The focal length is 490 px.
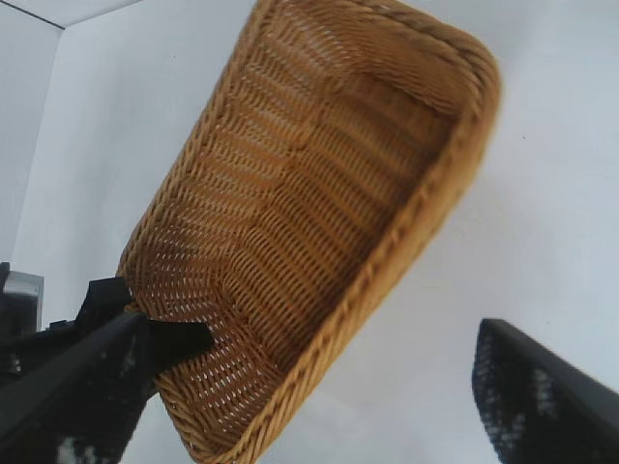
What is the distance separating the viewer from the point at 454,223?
31.1 centimetres

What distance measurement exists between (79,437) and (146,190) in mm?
451

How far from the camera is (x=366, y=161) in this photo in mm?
350

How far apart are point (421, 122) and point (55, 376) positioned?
11.03 inches

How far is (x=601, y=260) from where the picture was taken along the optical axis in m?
0.263

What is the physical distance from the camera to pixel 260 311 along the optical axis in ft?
1.288

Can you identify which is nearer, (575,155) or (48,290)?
(575,155)

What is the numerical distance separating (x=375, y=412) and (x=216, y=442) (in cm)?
10.2

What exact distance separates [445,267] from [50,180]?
54.4 centimetres

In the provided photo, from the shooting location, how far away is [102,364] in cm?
9.7

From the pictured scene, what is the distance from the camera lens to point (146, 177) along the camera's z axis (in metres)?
0.519

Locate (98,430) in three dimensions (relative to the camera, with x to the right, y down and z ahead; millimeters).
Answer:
(-40, 40, 97)

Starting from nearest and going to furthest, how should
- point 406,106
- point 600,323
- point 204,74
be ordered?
1. point 600,323
2. point 406,106
3. point 204,74

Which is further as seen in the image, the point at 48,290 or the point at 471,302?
the point at 48,290

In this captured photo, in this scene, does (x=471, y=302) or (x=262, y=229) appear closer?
(x=471, y=302)

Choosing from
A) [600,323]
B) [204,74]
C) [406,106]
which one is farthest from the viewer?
[204,74]

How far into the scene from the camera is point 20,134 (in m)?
0.677

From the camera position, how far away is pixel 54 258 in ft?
2.030

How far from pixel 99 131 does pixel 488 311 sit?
487mm

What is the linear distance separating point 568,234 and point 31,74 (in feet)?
2.220

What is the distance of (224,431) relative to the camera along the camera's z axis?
1.005 ft

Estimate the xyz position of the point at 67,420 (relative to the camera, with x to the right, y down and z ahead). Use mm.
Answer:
(-40, 33, 85)

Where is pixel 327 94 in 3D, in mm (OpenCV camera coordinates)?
(13, -97, 375)
